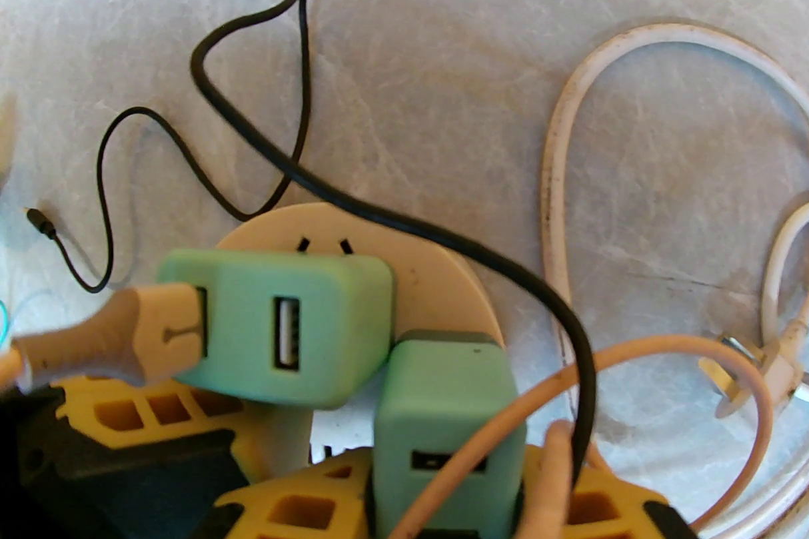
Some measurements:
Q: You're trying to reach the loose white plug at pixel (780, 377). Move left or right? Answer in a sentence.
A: Relative to the gripper, the loose white plug at pixel (780, 377) is on the right.
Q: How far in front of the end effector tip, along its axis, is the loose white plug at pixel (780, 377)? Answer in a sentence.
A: The along-axis distance from the fingertips to the loose white plug at pixel (780, 377) works out to 1.3 cm.
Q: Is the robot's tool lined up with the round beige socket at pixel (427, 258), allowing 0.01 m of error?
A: No
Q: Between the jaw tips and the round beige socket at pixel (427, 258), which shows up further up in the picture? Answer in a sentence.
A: The round beige socket at pixel (427, 258) is further up in the picture.
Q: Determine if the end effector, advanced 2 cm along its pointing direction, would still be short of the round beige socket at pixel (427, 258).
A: Yes
